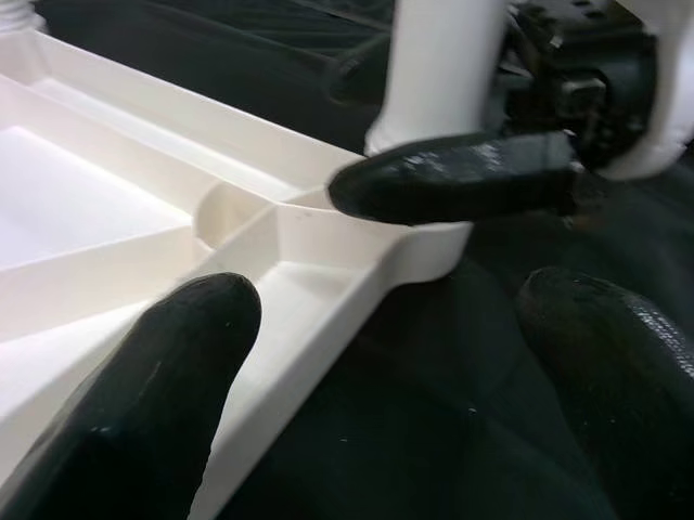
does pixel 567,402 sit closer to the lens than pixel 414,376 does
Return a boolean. true
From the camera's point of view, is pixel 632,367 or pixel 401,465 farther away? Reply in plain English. Of the pair pixel 401,465 and pixel 632,367, the one farther out is pixel 401,465.
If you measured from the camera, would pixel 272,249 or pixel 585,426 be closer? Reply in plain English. Of pixel 585,426 and pixel 272,249, the one nearer the lens is pixel 585,426.
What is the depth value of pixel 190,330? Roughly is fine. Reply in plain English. Pixel 190,330 sits 3 inches from the camera.
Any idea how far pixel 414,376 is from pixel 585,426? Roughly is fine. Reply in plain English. The distance separating pixel 414,376 and pixel 585,426 is roughly 4 inches.
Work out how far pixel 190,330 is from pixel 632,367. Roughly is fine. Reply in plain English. The estimated distance from pixel 632,367 to pixel 190,330 is 3 inches.
